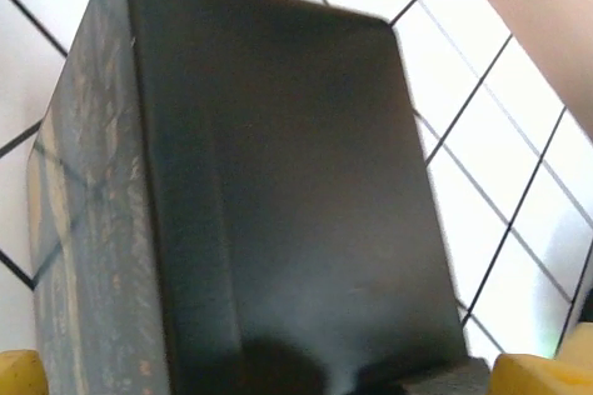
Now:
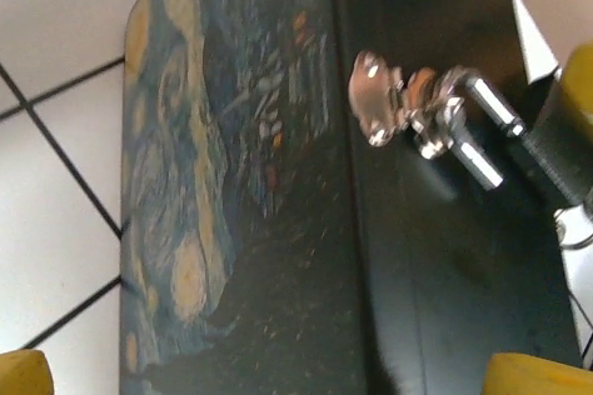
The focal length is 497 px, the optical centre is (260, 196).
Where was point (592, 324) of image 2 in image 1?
[569, 297]
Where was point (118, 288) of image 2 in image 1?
hidden
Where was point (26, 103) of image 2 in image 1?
out of view
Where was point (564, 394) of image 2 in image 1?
on the gripper
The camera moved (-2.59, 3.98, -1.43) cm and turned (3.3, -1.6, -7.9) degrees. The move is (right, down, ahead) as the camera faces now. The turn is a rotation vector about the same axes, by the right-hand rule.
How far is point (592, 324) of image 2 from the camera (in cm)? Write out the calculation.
In image 1: (569, 297)
Lens distortion: small
With the camera's turn undone = (569, 297) rotated by (-3.3, 1.6, 7.9) degrees = (574, 373)
Disparity in y = 373 − 324 = 49 px
Pixels from centre = 373 − 196 = 177 px
Depth = (focal length × move down − pixels from centre × move ahead) ÷ disparity = (497 × 3.98 − 177 × (-1.43)) ÷ 49 = (1978.06 − (-253.11)) ÷ 49 = 2231.17 ÷ 49 = 45.5 cm
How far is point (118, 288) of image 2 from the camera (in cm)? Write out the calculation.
In image 1: hidden, so can't triangulate
Estimated depth ≈ 25.4 cm
